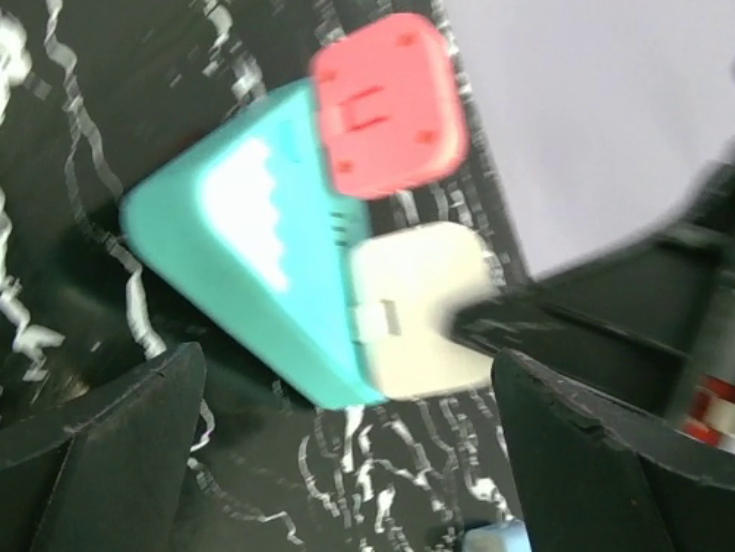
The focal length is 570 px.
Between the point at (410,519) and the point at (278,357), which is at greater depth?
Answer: point at (410,519)
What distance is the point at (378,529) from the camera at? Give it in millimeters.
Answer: 277
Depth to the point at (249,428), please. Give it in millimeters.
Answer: 229
